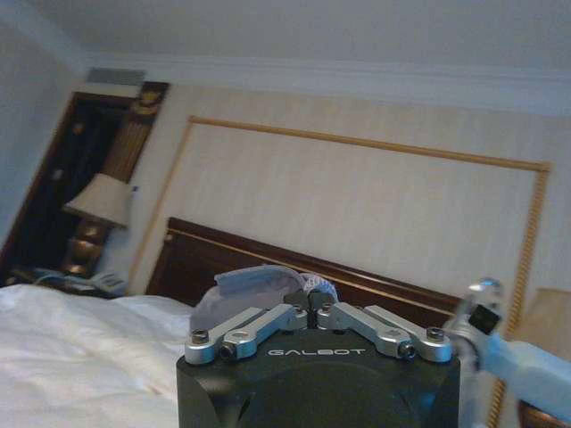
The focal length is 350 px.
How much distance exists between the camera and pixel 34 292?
1451 millimetres

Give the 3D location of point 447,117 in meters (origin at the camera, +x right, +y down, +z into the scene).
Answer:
(0.943, -0.598, 2.063)

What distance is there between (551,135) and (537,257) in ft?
2.182

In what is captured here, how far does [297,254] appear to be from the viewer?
2091mm

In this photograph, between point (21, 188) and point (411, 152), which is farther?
point (21, 188)

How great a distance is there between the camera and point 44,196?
3240mm

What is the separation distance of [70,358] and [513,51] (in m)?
2.424

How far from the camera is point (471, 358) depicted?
0.523 meters

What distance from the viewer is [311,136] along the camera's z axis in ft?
7.666

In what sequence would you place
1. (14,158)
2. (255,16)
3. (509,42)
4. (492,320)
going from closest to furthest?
1. (492,320)
2. (509,42)
3. (255,16)
4. (14,158)

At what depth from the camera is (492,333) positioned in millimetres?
548

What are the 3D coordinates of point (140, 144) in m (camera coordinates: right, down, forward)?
(-1.202, -0.601, 2.855)

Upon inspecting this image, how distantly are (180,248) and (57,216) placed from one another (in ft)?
5.776

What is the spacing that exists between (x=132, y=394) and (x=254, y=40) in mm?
2303

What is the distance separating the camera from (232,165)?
8.189 feet

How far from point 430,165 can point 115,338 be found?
1784 millimetres

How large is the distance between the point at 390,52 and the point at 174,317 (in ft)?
6.569

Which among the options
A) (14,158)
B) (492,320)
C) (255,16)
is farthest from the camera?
(14,158)

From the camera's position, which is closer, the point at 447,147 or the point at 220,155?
the point at 447,147

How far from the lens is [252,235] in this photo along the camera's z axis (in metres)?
2.280

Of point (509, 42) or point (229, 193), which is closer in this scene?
point (509, 42)

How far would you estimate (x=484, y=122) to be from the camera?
1.980 metres

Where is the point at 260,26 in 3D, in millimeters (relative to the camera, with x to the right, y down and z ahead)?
(-175, -1258, 2283)
